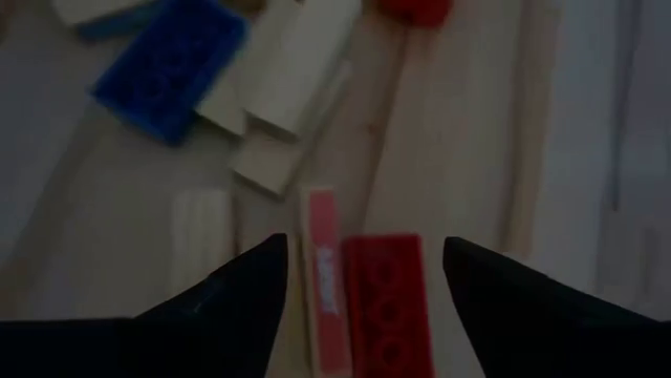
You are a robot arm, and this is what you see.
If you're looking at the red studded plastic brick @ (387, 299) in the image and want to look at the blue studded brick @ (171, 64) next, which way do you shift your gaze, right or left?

left

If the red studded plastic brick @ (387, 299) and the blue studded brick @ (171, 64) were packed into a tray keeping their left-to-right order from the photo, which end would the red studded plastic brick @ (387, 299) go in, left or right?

right

